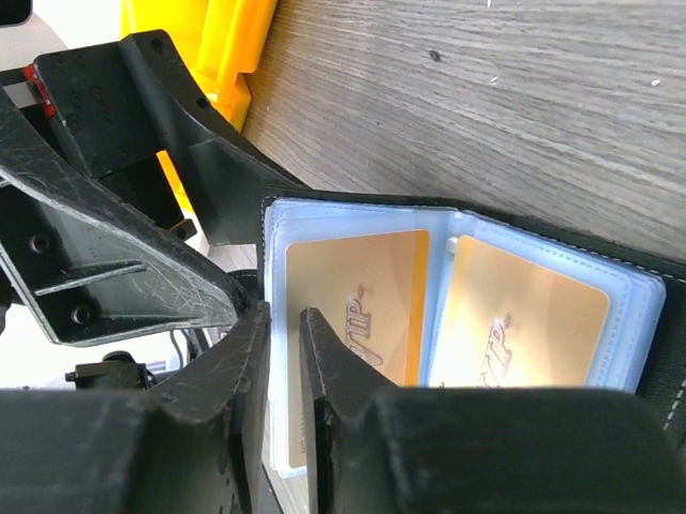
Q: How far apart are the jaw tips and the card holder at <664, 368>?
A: 10.1 centimetres.
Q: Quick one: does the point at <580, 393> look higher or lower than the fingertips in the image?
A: Lower.
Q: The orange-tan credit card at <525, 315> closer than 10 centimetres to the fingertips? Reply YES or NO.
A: YES.
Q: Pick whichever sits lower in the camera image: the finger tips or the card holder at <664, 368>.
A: The card holder at <664, 368>.
